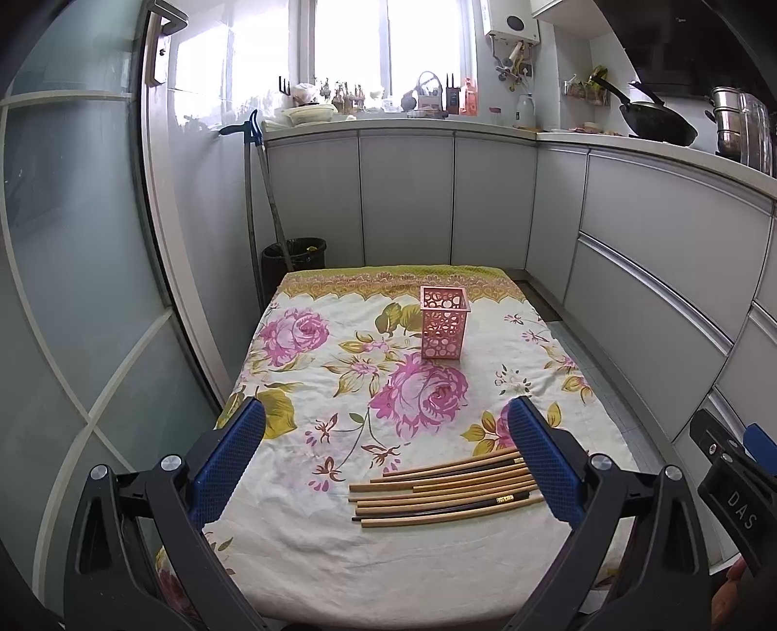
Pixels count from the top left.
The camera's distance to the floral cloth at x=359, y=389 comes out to 44.3 cm.
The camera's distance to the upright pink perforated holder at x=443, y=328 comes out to 46.8 cm.
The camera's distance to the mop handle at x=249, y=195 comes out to 76.8 cm.
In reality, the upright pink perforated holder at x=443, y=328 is 6.8 cm wide.
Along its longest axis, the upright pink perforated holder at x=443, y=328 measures 12.3 cm.
